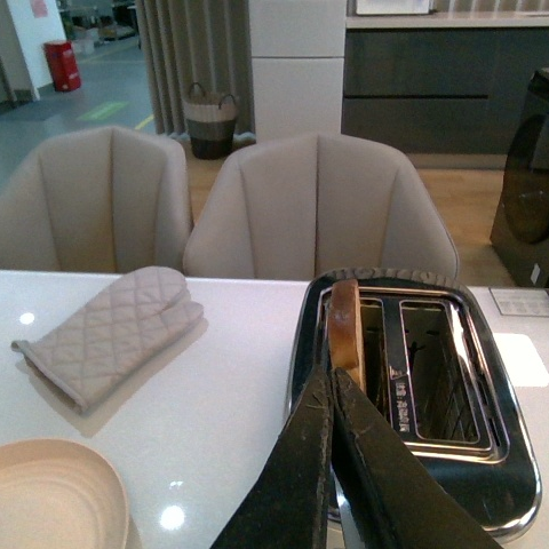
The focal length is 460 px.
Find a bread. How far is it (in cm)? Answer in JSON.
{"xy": [344, 336], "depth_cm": 30.7}
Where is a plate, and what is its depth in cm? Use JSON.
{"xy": [40, 492], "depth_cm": 43.4}
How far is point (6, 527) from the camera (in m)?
0.41
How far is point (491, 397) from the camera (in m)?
0.30
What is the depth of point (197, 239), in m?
0.82
